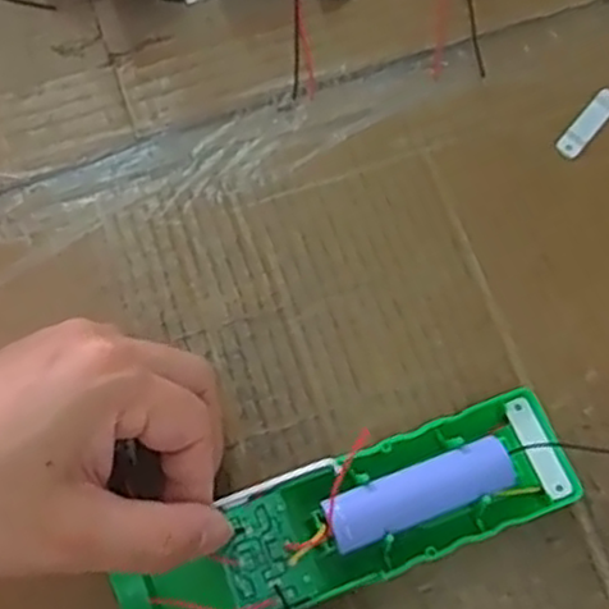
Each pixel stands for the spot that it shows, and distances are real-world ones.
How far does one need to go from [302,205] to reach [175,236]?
0.053 m

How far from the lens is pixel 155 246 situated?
0.340 m

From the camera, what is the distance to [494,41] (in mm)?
362

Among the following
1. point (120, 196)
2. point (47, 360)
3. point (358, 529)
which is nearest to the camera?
point (47, 360)

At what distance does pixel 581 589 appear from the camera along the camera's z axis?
0.308 metres

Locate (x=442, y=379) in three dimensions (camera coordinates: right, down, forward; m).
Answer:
(0.051, 0.027, 0.320)

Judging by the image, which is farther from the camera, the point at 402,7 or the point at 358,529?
the point at 402,7

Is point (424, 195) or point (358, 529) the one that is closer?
point (358, 529)

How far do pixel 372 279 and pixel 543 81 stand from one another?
0.376 feet

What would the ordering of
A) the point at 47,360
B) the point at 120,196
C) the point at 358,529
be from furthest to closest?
the point at 120,196 > the point at 358,529 > the point at 47,360

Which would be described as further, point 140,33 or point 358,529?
point 140,33

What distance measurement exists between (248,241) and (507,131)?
0.385 feet

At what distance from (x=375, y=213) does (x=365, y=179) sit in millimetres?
15

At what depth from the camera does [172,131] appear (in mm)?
349

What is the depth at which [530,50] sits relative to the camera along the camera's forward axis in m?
0.363

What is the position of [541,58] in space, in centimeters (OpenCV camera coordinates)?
(10.1, -10.5, 36.2)

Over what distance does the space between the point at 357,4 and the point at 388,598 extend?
0.786 ft

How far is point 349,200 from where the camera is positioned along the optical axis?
1.139ft

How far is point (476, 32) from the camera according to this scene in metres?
0.362

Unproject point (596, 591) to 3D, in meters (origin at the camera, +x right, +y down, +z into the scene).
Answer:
(0.101, 0.099, 0.308)

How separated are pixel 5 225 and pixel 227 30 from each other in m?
0.124

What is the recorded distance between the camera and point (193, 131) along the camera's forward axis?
0.351 m

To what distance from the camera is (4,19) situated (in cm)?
35.6
